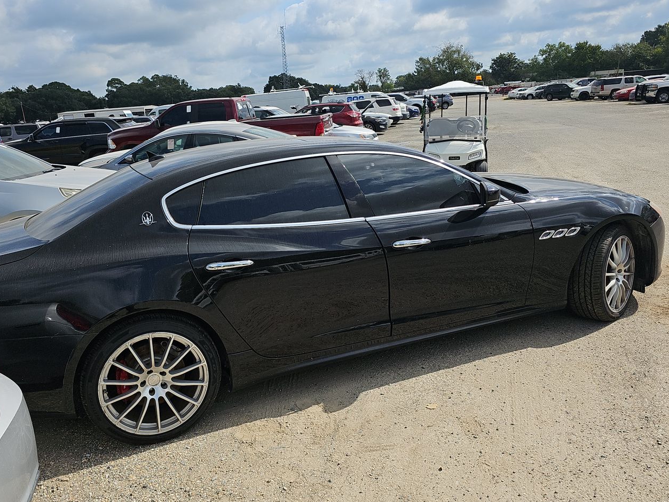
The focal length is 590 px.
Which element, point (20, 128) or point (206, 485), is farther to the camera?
point (20, 128)

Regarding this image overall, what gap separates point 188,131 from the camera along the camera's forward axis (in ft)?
31.7

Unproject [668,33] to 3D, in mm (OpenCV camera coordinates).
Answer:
(41386, -26942, 74345)

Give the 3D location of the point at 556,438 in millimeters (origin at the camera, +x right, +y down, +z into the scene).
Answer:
(1151, 973, 3159)

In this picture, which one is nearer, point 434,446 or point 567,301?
point 434,446

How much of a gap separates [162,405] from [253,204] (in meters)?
1.23

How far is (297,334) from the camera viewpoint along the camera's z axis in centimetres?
348

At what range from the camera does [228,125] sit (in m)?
9.93

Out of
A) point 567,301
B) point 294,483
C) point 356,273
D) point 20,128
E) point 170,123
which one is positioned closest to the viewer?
point 294,483

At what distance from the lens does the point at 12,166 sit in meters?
6.77

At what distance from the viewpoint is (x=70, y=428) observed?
353cm

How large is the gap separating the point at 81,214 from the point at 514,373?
282cm

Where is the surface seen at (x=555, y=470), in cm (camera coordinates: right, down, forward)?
(105, 105, 291)

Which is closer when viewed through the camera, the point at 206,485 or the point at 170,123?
the point at 206,485

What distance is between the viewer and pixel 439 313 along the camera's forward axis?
152 inches

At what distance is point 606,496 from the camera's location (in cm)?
272

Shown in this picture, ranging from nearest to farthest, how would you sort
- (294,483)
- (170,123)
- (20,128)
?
(294,483)
(170,123)
(20,128)

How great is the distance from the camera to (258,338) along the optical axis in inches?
133

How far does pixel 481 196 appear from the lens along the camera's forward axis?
3973 millimetres

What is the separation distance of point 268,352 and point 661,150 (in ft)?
45.0

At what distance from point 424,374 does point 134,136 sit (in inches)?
479

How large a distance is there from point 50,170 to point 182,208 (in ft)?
15.7

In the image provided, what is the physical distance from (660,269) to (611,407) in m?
1.74
